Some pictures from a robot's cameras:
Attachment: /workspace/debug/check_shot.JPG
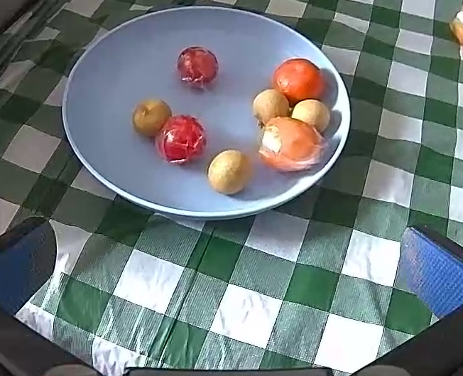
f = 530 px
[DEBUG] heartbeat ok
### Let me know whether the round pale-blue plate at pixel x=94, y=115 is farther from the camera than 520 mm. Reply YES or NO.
NO

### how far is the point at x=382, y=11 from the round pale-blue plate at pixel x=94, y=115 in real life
approx. 283 mm

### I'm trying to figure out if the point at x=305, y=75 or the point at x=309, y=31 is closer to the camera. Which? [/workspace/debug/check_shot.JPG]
the point at x=305, y=75

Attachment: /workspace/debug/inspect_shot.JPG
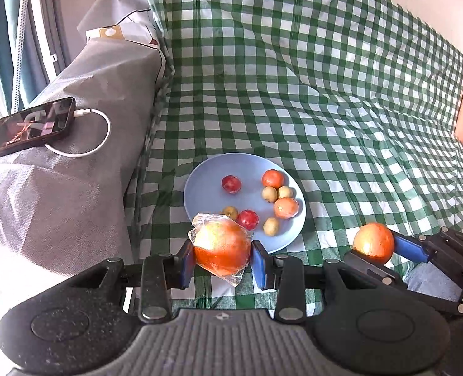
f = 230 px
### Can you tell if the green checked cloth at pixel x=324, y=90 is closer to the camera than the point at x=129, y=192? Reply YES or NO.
NO

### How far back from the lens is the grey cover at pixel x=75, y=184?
approx. 205 mm

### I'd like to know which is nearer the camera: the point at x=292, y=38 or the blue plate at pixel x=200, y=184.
the blue plate at pixel x=200, y=184

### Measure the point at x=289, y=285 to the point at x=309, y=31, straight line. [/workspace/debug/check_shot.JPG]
approx. 229 mm

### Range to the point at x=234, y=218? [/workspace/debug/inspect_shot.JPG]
approx. 339 mm

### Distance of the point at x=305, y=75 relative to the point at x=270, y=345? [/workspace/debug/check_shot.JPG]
approx. 187 mm

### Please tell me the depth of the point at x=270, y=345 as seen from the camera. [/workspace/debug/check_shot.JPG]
approx. 287 mm

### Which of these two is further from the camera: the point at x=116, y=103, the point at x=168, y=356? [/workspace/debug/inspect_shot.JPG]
the point at x=116, y=103

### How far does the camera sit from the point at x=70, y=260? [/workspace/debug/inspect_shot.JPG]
approx. 175 mm

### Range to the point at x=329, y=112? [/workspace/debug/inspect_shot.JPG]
approx. 611 mm

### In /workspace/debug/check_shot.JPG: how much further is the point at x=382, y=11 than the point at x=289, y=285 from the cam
approx. 155 mm

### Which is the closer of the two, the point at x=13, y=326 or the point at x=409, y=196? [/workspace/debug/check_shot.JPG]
the point at x=13, y=326

